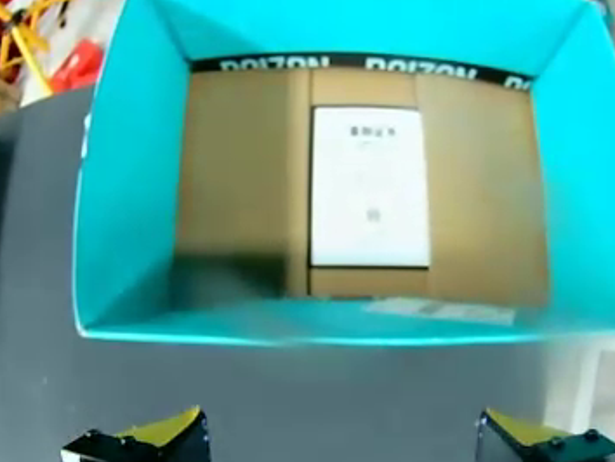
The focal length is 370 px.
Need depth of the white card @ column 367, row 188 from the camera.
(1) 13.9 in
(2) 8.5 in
(1) 13.9 in
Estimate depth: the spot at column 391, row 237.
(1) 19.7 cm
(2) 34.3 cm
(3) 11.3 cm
(2) 34.3 cm
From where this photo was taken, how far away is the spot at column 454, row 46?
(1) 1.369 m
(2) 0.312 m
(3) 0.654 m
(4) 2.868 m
(2) 0.312 m
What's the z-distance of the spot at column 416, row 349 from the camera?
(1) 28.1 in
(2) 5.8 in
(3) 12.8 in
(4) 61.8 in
(3) 12.8 in
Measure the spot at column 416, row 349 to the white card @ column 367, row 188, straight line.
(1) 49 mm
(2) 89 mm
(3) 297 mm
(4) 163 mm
(4) 163 mm
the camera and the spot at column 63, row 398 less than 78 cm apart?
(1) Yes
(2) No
(1) Yes
